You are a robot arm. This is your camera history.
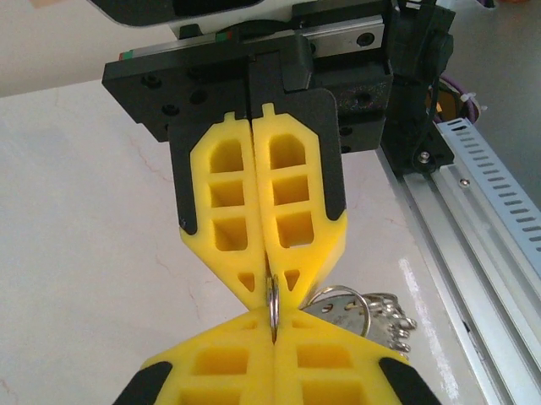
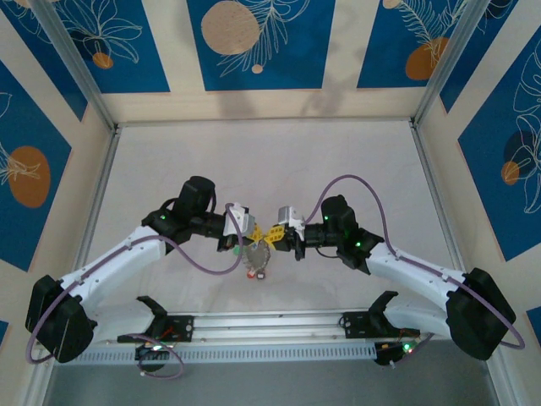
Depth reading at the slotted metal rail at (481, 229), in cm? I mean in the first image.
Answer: 32.4 cm
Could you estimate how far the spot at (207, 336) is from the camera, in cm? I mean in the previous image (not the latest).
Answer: 7.4 cm
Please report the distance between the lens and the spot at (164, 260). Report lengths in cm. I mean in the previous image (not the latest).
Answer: 35.2 cm
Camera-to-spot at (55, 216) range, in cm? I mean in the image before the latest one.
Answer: 41.3 cm
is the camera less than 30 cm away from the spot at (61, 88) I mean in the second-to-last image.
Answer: no
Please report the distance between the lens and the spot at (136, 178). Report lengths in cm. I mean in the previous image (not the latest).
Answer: 43.7 cm
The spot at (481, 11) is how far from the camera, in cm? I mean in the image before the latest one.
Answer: 57.5 cm
